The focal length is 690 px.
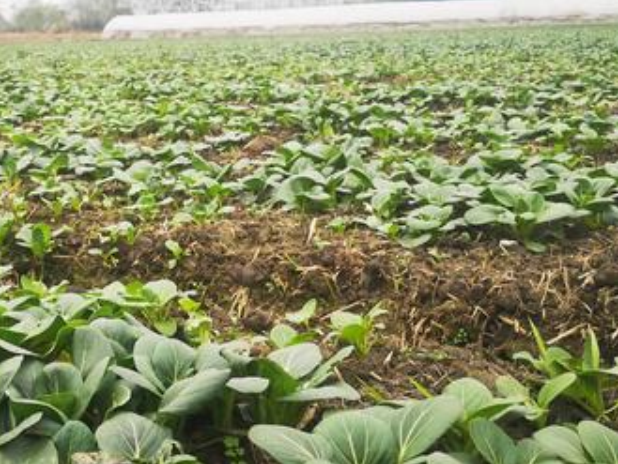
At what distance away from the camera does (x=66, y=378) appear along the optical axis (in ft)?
5.71

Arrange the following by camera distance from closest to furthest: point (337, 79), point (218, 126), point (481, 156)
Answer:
point (481, 156) → point (218, 126) → point (337, 79)

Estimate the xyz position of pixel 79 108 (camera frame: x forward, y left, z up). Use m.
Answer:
(8.10, 2.83, 1.53)

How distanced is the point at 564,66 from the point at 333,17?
30475 millimetres

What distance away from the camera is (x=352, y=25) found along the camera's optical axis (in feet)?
135

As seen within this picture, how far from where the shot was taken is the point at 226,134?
6246 millimetres

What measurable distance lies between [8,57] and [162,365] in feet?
69.9

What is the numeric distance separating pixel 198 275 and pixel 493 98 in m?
6.52

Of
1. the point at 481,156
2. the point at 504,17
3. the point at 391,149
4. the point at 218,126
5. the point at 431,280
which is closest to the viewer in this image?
the point at 431,280

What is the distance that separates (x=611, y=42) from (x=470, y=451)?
67.1 ft

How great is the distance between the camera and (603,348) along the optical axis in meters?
2.85

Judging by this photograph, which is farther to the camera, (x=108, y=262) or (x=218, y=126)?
(x=218, y=126)

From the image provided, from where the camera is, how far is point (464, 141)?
20.3 feet

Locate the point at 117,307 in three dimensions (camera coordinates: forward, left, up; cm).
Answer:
(233, 67, -26)

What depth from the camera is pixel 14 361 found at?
1.68 metres

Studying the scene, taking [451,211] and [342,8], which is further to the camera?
[342,8]

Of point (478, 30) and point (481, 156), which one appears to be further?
point (478, 30)

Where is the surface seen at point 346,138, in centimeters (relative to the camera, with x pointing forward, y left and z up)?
(592, -30, 80)

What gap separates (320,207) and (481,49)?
15681 millimetres

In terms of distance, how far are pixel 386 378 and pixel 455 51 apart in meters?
16.5

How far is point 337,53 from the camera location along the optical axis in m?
17.9

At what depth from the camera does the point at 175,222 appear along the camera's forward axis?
3815mm

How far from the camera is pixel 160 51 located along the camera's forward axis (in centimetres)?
2171
